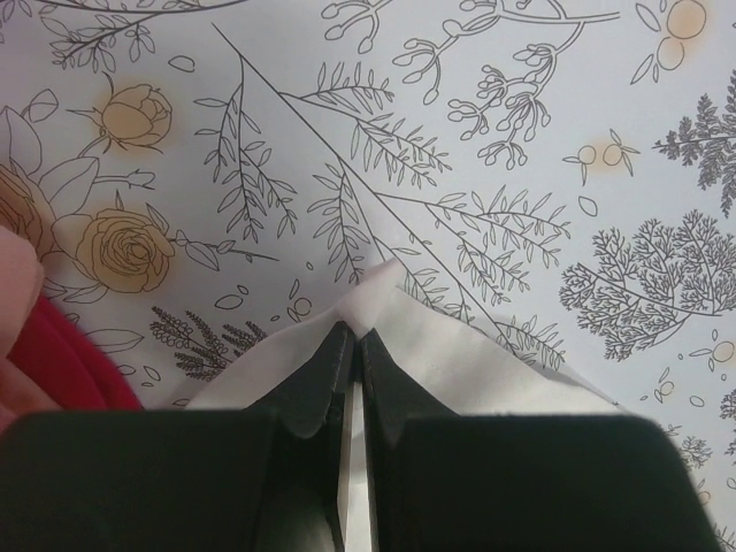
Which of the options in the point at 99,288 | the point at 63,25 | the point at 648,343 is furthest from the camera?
the point at 648,343

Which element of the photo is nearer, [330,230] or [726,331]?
[330,230]

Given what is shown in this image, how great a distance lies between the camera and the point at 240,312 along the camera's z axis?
5.77 inches

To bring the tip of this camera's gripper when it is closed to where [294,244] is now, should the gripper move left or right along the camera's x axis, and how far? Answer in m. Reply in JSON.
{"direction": "left", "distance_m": 0.019}

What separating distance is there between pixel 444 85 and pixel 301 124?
0.04 m

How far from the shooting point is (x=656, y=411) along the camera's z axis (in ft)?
0.58

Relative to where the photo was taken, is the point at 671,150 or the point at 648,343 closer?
the point at 671,150

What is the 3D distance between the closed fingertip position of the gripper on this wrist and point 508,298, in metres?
0.06

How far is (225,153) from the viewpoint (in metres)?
0.13

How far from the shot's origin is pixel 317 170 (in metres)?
0.14

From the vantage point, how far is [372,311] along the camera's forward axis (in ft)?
0.48

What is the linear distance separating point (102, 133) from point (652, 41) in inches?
6.51

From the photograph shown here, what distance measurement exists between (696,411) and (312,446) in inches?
7.89

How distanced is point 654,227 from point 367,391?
12.6 cm

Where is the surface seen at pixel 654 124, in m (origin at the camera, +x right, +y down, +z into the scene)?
(0.095, -0.050, 0.144)

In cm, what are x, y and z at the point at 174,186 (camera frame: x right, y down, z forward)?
(-5.5, -2.8, 13.3)

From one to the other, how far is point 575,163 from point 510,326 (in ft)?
0.19

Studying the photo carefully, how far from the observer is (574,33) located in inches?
5.23

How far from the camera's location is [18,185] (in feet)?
0.42

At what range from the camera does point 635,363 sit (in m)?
0.17

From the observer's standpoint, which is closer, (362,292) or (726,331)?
(362,292)

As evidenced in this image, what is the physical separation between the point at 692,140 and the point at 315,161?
0.407ft

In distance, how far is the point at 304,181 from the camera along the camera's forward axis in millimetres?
137

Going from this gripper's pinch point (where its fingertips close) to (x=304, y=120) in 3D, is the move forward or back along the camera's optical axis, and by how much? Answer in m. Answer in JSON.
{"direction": "back", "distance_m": 0.018}

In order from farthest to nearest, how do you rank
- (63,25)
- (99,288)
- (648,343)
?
(648,343) > (99,288) > (63,25)

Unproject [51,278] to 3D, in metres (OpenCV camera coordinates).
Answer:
(-0.094, 0.000, 0.136)

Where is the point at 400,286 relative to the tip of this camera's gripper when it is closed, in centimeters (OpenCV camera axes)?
(1.5, -1.6, 0.1)
